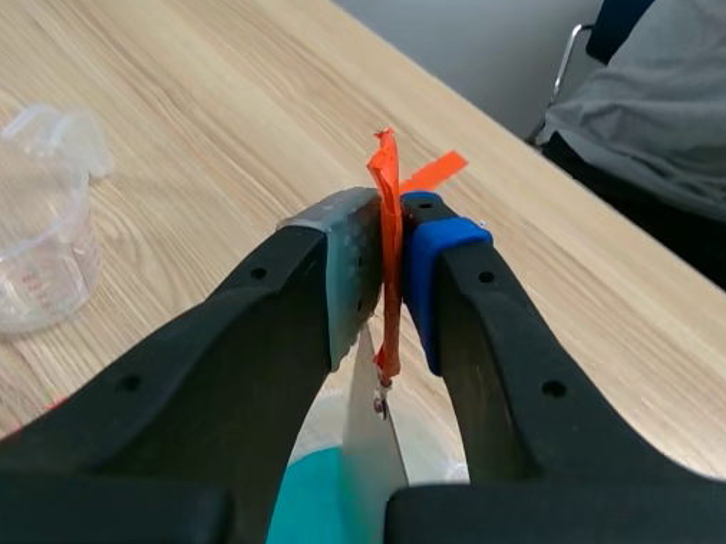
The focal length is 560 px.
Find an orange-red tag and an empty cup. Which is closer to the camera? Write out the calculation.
Orange-red tag: at (386, 234), depth ≈ 12.0 cm
Empty cup: at (32, 217), depth ≈ 36.8 cm
Compare the depths: 12.0 < 36.8
Closer to the camera: orange-red tag
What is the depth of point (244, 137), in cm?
45.8
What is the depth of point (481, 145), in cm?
50.7
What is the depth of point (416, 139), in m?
0.496
